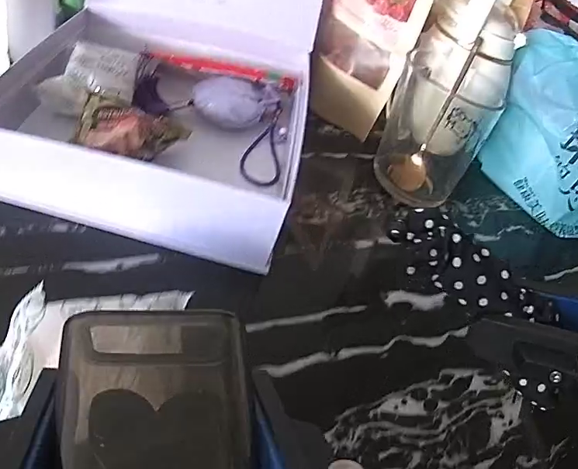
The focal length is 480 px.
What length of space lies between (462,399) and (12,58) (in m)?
0.476

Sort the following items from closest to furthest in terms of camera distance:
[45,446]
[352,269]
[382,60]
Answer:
[45,446], [352,269], [382,60]

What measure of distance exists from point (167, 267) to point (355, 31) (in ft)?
0.884

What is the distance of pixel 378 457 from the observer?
0.240 meters

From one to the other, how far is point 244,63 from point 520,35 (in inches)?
10.52

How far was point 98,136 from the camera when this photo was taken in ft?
0.937

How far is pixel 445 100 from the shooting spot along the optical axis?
38.5 cm

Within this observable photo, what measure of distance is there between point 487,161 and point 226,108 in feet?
0.925

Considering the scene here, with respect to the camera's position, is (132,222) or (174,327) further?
(132,222)

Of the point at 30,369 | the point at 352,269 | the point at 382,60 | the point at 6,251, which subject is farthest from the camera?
the point at 382,60

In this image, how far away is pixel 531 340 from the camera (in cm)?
15.2

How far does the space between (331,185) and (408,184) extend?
67 mm

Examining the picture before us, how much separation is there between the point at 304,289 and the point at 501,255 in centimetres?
20.3

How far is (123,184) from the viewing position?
0.267m

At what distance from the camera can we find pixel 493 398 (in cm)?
28.9

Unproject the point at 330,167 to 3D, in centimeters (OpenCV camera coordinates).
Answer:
(3.7, -5.6, 40.5)

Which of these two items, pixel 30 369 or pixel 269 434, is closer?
pixel 269 434

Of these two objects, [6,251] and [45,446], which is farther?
[6,251]

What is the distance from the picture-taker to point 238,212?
273 millimetres

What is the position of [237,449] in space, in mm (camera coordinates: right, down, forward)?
(-9, 43, 89)

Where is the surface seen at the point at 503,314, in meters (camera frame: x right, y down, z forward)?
(0.083, 0.028, 0.166)

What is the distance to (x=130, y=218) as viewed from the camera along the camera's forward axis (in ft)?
0.937

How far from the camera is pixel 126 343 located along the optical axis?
0.095 m
